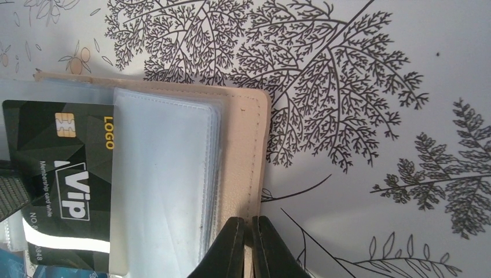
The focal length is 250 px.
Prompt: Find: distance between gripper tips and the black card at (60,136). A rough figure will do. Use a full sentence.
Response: The black card at (60,136) lies roughly 10 centimetres from the fingertips.

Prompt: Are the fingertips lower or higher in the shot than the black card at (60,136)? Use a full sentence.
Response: The fingertips are lower in the shot.

